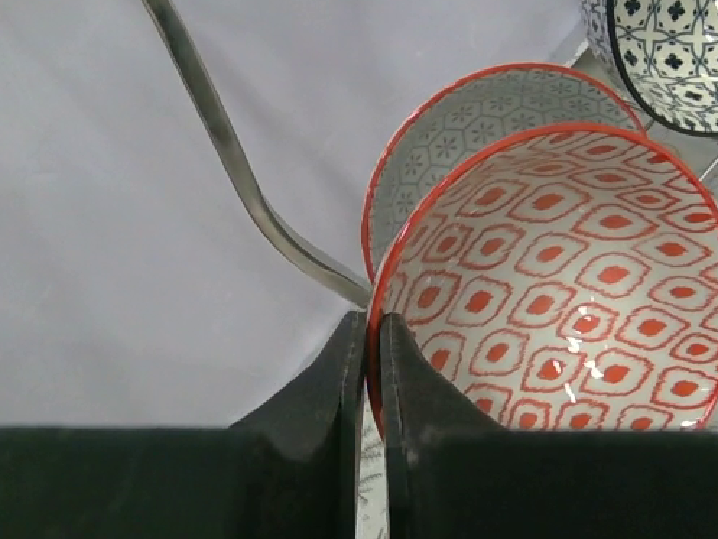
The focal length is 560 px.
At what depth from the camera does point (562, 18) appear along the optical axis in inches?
15.76

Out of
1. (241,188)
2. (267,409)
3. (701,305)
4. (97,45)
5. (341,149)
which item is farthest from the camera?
(341,149)

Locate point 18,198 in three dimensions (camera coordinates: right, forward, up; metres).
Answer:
(-0.193, 0.324, 0.040)

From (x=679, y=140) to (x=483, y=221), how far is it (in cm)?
18.0

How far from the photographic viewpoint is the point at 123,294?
14.58 inches

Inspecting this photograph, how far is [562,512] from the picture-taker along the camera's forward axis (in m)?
0.031

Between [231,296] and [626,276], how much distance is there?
0.284 metres

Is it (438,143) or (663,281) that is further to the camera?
(438,143)

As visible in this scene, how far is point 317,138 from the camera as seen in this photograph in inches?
14.70

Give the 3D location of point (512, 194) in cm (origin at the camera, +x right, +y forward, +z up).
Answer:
(4.5, 16.2, 2.2)

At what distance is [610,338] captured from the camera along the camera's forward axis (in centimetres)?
18.1

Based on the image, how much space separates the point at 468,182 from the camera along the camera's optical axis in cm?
15.2

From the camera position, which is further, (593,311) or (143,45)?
(143,45)

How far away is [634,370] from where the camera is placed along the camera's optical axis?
0.179m

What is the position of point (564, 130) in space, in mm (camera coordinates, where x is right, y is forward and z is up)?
(54, 143, 36)

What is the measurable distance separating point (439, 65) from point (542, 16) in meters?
0.089

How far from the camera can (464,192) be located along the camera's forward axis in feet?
0.511

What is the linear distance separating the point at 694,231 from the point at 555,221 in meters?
0.042

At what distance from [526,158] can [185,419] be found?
357mm

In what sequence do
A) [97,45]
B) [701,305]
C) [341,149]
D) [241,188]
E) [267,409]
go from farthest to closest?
[341,149], [97,45], [241,188], [701,305], [267,409]

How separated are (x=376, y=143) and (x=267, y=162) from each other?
77 millimetres

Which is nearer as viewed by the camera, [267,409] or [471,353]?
[267,409]

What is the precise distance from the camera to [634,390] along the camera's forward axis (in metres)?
0.178
